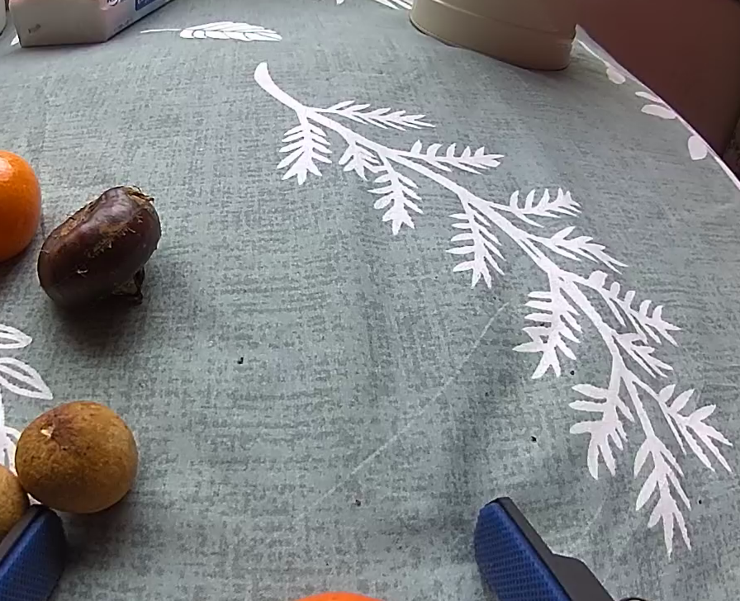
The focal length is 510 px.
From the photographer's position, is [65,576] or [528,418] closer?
[65,576]

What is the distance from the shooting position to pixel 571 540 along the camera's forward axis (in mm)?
111

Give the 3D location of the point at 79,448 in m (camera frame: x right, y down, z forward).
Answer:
(-0.059, 0.030, 0.089)

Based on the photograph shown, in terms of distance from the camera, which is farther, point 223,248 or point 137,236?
point 223,248

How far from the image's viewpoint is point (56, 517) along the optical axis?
8.9 cm

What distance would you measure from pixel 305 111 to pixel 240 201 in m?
0.070

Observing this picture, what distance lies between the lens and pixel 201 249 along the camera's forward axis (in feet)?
0.524

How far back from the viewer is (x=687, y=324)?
6.66 inches

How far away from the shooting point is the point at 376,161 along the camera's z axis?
0.201 m

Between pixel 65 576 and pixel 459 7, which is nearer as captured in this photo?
pixel 65 576

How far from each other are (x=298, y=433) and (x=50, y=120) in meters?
0.211

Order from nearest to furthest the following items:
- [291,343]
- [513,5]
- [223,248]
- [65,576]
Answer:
[65,576]
[291,343]
[223,248]
[513,5]

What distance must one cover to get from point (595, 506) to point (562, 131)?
20.0 cm

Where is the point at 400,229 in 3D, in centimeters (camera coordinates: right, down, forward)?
(1.1, -2.4, 17.5)

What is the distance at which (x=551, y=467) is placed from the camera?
0.405 feet

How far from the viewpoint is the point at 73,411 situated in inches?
3.72

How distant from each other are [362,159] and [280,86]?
74 mm

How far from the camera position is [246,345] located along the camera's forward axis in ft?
0.451

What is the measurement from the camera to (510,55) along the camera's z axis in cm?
31.7

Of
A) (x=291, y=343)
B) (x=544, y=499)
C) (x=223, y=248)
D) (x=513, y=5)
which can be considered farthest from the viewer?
(x=513, y=5)

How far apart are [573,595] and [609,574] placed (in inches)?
1.76

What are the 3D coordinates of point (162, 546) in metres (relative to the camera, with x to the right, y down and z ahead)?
(-0.045, 0.055, 0.097)
